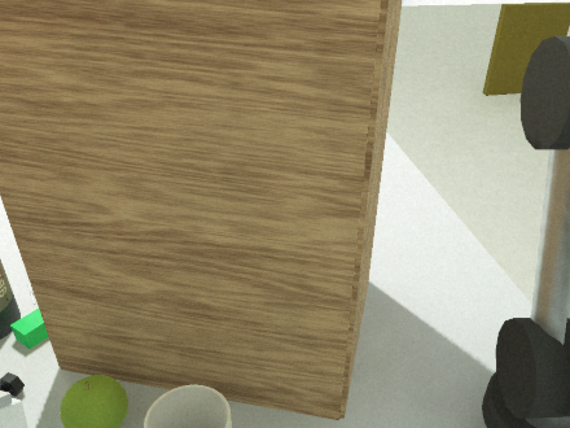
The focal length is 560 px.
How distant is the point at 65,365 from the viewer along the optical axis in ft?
2.302

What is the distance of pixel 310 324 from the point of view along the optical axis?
1.860ft

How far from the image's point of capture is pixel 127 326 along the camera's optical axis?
2.080 ft

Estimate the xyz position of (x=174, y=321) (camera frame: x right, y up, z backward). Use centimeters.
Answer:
(-11.9, -11.6, -61.1)

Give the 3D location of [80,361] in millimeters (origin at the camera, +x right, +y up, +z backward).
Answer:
(-246, -179, -690)

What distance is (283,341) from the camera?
1.935 feet

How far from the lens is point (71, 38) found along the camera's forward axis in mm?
456

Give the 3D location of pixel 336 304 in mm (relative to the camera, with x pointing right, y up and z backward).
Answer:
(51, -89, -543)

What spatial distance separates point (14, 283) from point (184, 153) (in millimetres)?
496

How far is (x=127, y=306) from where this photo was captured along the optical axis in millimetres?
616

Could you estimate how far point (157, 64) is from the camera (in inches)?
17.72

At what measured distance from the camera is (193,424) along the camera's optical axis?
609mm

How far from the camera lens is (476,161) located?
271.0 cm

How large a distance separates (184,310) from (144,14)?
0.302 meters
